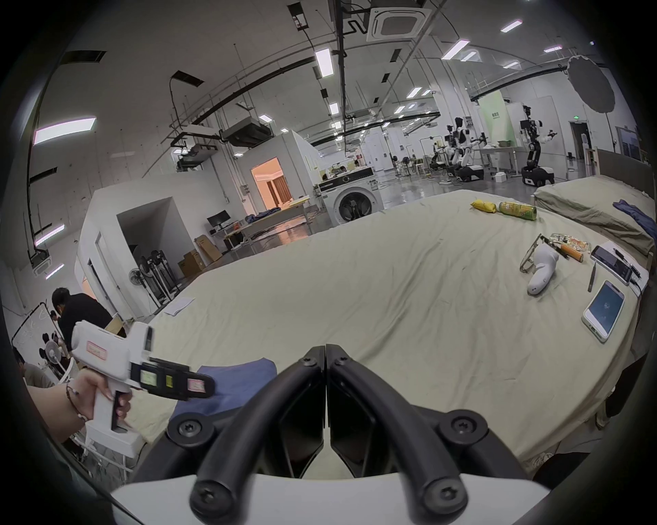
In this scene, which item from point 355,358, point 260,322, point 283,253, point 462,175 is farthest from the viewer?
point 462,175

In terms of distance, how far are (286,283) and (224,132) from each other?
6.276 metres

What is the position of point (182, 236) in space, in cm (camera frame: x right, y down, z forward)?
(-422.0, -77.8, 455.5)

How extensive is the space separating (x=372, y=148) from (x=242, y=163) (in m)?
4.964

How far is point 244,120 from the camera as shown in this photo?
4298mm

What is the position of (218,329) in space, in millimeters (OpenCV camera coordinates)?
(-341, 206, 517)

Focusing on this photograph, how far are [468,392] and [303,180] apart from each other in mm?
6968

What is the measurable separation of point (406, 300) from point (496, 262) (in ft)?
0.809

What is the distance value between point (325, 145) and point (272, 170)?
7.833ft

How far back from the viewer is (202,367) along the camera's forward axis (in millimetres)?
365

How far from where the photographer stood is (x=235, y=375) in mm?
321

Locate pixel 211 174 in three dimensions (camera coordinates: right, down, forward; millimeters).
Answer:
(-4163, -3145, 5642)

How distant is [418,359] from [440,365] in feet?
0.116

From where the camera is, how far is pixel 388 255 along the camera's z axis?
1.858 ft

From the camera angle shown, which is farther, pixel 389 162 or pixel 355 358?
pixel 389 162

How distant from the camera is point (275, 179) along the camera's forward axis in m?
6.655

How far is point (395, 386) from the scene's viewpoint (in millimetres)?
227

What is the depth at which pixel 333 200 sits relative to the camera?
1.955 m

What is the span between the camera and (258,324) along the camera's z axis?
483mm

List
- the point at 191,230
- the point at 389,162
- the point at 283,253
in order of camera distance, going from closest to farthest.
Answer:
1. the point at 283,253
2. the point at 191,230
3. the point at 389,162

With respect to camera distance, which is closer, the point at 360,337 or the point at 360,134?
the point at 360,337

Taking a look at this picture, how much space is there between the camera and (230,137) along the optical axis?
4539mm
